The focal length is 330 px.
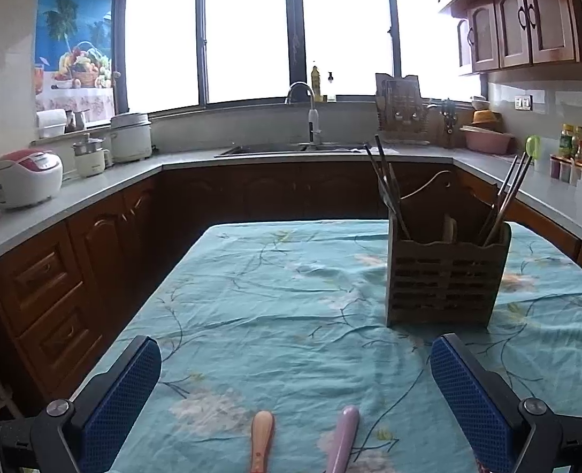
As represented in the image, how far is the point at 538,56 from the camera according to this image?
3.192ft

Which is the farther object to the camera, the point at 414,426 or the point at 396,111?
the point at 396,111

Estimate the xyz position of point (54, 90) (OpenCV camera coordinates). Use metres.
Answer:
(-1.385, -0.864, 1.429)

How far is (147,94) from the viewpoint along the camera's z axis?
227.6 cm

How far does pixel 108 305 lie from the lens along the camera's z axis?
128.8cm

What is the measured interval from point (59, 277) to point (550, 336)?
1.389 meters

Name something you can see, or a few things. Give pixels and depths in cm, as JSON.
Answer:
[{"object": "desk", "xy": [269, 305], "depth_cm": 49.2}, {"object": "slatted utensil holder", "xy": [446, 283], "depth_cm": 39.7}, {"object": "wooden-handled fork", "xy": [257, 471], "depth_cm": 23.5}]

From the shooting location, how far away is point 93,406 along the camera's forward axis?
0.065 metres

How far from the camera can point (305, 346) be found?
1.324ft

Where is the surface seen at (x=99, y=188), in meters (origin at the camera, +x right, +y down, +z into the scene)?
(-0.845, -0.214, 1.275)

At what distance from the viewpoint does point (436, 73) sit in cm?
206.7

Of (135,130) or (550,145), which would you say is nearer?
(550,145)

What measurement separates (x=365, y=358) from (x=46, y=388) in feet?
3.589

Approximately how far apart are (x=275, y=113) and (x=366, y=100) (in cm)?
63.6

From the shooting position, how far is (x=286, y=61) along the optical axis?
215.5cm

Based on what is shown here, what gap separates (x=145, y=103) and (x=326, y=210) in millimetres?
1728

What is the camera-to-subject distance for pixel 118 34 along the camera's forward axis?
1.942m

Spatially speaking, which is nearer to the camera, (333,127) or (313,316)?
(313,316)
